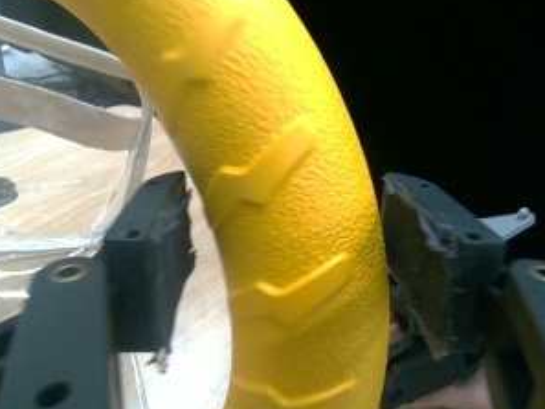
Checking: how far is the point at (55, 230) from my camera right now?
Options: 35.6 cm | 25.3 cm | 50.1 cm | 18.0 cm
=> 35.6 cm
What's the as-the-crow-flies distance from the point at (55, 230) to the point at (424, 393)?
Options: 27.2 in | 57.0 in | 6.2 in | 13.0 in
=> 13.0 in
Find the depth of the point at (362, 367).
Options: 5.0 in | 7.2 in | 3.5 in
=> 3.5 in
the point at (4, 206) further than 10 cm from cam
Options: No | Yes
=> Yes
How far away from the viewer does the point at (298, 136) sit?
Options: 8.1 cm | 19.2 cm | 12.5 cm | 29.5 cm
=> 8.1 cm
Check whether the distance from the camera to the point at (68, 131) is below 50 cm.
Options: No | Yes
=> Yes
